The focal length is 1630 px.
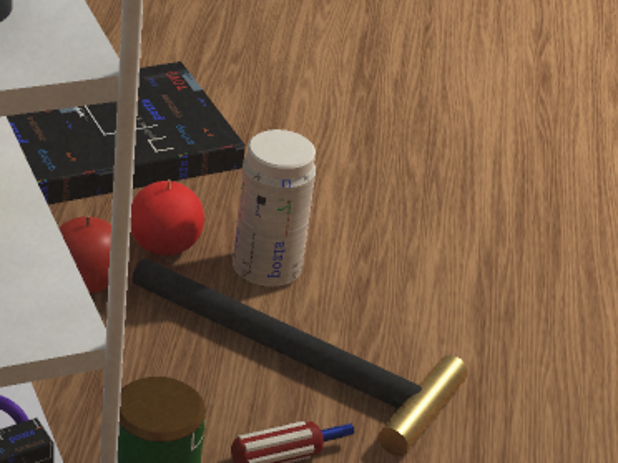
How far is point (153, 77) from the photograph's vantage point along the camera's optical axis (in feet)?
5.490

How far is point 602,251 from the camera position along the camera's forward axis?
1.563m

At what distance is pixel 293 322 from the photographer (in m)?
1.427

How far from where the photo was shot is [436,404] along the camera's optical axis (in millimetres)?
1333

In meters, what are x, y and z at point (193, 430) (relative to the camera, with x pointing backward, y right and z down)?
(-1.136, -0.081, 0.139)

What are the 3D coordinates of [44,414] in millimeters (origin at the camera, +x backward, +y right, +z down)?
(-1300, -213, 147)

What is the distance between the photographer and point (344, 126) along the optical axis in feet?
5.538

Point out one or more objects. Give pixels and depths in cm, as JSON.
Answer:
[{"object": "can", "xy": [160, 458], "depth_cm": 113.5}]

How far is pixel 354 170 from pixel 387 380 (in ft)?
1.109

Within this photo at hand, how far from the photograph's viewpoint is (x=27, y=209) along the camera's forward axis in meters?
1.147

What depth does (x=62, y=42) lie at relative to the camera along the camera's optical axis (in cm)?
94.0

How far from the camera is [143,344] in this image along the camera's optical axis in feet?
4.533
